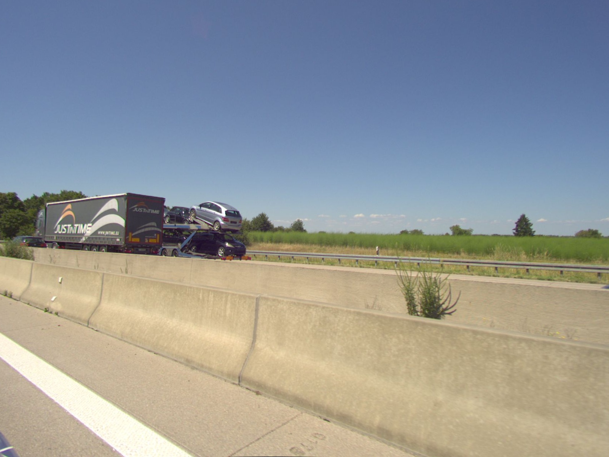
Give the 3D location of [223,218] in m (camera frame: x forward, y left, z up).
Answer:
(23.42, 5.06, 0.59)

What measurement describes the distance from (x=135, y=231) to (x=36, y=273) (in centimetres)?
1390

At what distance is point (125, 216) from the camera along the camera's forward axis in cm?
2180

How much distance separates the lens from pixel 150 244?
68.1ft

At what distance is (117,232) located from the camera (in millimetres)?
22329

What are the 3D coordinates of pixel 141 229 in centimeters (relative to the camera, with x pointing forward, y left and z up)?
(2064, 918, -5)

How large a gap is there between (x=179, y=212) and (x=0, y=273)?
13025 millimetres

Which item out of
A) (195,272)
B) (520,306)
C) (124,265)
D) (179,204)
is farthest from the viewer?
(179,204)

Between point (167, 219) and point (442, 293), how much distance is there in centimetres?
1950

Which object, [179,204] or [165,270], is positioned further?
[179,204]

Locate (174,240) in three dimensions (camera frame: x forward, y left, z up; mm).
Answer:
(21870, 7704, -670)

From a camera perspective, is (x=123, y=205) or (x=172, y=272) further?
(x=123, y=205)

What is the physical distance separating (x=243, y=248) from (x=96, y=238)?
10048mm

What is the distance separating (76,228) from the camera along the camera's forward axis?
2595 centimetres

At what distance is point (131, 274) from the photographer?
9520 mm

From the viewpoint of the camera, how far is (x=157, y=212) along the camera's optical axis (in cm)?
2090

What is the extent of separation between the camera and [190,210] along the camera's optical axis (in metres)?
22.5

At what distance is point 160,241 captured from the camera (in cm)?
2129

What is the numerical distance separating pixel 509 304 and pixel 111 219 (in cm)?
2337

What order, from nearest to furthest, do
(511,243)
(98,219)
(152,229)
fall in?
(152,229) → (98,219) → (511,243)

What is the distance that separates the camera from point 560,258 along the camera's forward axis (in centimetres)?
2689

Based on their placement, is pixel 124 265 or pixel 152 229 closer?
pixel 124 265

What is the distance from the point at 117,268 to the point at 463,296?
8.72 meters
